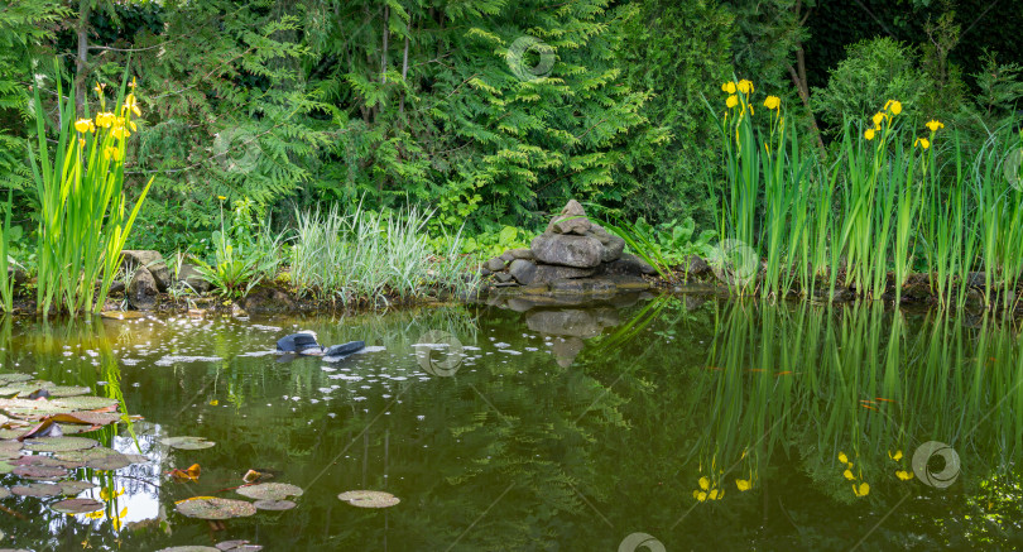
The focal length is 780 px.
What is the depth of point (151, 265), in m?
4.73
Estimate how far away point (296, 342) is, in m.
3.44
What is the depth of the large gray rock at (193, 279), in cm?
469.1
